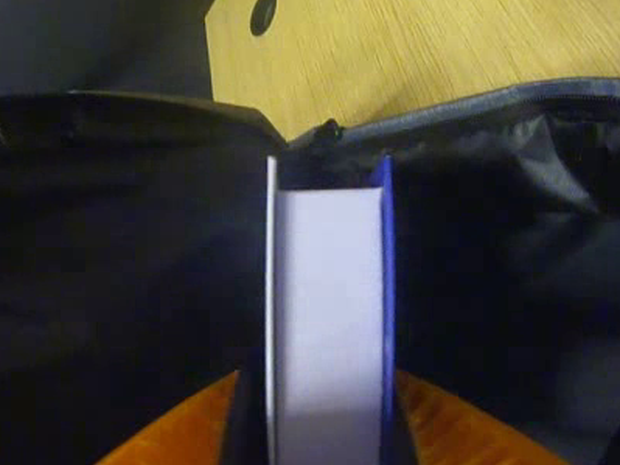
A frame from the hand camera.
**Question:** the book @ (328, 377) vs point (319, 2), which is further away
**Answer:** Point (319, 2).

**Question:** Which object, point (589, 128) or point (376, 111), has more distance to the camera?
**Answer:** Point (376, 111).

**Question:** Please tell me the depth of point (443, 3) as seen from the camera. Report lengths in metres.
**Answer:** 0.279 meters.

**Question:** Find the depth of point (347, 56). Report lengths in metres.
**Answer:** 0.366 meters.

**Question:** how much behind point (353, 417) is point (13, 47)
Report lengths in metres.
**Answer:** 0.437 meters.

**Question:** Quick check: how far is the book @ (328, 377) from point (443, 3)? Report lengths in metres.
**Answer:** 0.269 meters.

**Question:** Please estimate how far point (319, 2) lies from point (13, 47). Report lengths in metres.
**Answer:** 0.456 meters.

